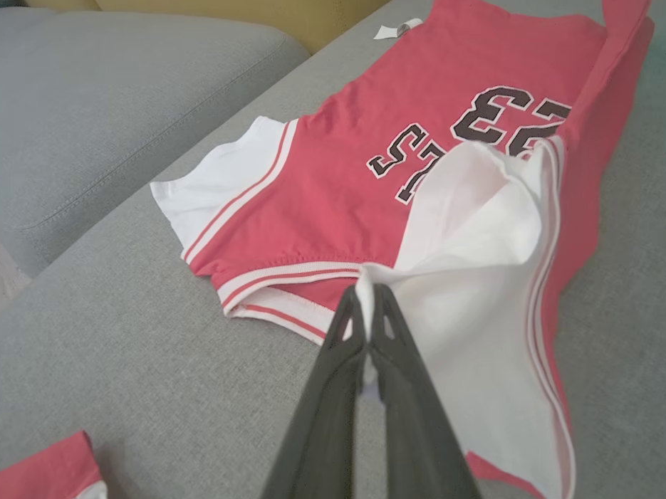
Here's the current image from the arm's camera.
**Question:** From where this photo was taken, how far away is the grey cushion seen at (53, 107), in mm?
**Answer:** 590

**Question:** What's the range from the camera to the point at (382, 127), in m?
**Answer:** 0.297

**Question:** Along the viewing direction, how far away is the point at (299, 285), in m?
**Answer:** 0.220

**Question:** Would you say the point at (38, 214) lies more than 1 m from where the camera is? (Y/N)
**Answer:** N

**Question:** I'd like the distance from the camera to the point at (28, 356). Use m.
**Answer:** 0.267

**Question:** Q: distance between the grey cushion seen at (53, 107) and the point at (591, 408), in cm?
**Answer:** 78.2

